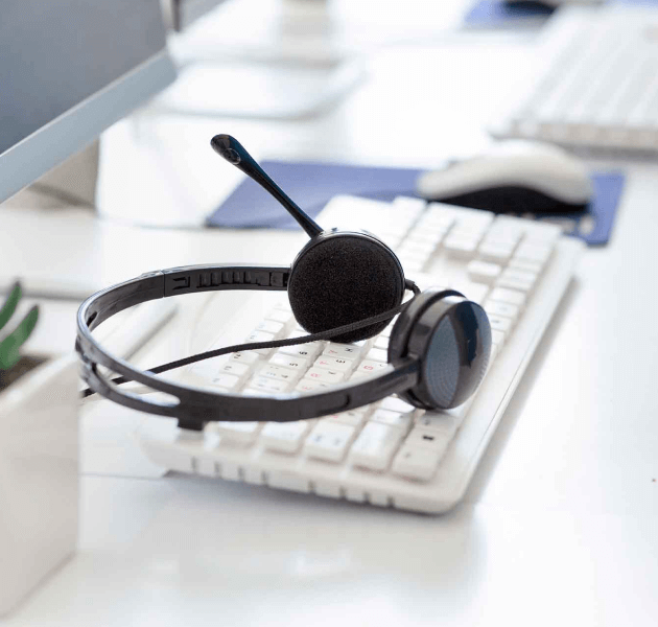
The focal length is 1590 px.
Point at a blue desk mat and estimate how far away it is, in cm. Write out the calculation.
Location: (381, 189)
Opposite edges: (234, 192), (616, 205)
Size in the image = √((616 - 234)² + (205 - 192)²) = 382 px
Real size ≈ 26.1 cm
Depth = focal length × real size / size in the image = 1590 × 26.1 / 382 = 108.6 cm
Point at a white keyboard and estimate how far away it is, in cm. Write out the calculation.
Location: (385, 425)
Opposite edges: (207, 475), (577, 240)
Size in the image = √((577 - 207)² + (475 - 240)²) = 438 px
Real size ≈ 21.0 cm
Depth = focal length × real size / size in the image = 1590 × 21.0 / 438 = 76.2 cm
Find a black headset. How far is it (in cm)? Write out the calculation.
Location: (323, 307)
Opposite edges: (78, 326), (489, 326)
Size in the image = 489 - 78 = 411 px
Real size ≈ 19.0 cm
Depth = focal length × real size / size in the image = 1590 × 19.0 / 411 = 73.5 cm
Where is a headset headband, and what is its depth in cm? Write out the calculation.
Location: (210, 400)
Opposite edges: (78, 328), (414, 385)
Size in the image = √((414 - 78)² + (385 - 328)²) = 341 px
Real size ≈ 15.0 cm
Depth = focal length × real size / size in the image = 1590 × 15.0 / 341 = 69.9 cm
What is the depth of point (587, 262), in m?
0.986
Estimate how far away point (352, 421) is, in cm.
72.8
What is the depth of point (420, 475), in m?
0.702
